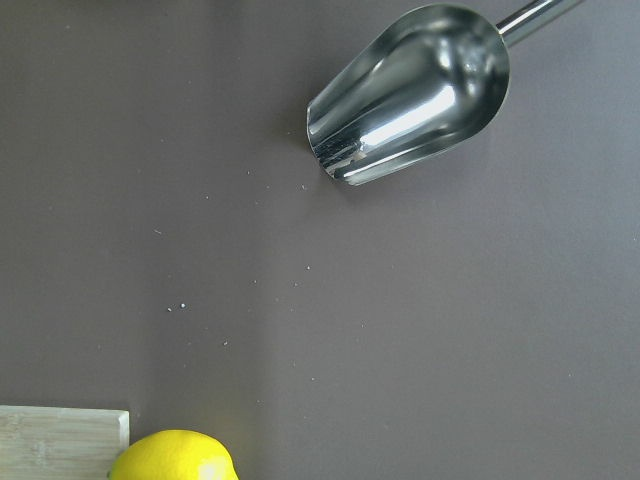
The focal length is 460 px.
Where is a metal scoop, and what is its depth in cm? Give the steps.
Pixel: (411, 94)
Edge pixels: (394, 22), (488, 123)
Apparent size = √((488 - 394)² + (123 - 22)²) = 138 px
Physical size ≈ 9.5 cm
Depth = focal length × physical size / apparent size = 460 × 9.5 / 138 = 31.7 cm
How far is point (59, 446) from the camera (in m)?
0.359
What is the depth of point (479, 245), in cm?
36.0
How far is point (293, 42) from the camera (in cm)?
35.9
